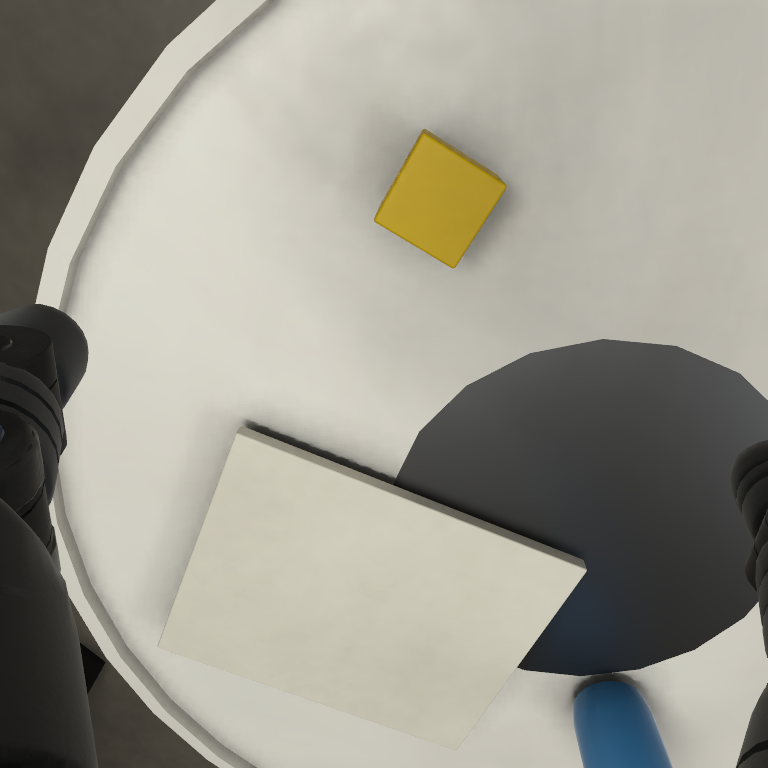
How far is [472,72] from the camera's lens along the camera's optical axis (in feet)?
1.382

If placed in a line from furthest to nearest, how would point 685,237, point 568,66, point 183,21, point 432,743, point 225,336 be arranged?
point 183,21
point 432,743
point 225,336
point 685,237
point 568,66

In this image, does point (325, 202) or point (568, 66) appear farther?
point (325, 202)

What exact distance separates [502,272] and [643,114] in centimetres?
13.8

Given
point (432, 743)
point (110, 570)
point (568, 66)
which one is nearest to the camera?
point (568, 66)

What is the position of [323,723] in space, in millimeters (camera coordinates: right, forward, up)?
(-65, 690, -367)

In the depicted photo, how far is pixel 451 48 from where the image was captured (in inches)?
16.38

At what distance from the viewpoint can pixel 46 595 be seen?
74mm

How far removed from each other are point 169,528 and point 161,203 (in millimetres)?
297

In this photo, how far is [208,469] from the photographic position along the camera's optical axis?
22.17 inches

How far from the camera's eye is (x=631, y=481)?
542 mm

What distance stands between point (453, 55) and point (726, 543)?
462mm

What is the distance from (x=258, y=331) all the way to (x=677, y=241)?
0.320 metres

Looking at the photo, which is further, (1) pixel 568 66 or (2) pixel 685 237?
(2) pixel 685 237

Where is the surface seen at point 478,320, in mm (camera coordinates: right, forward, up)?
(73, 492, 49)

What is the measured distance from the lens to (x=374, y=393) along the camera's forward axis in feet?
1.715

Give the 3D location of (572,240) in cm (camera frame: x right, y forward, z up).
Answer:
(13.7, 46.2, 10.4)

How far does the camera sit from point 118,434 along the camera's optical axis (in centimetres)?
55.4

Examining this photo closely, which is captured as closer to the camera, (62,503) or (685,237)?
(685,237)

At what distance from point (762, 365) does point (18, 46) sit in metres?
1.231

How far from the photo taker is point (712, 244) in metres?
0.457

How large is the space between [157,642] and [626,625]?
467mm

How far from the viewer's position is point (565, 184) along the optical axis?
0.447 m
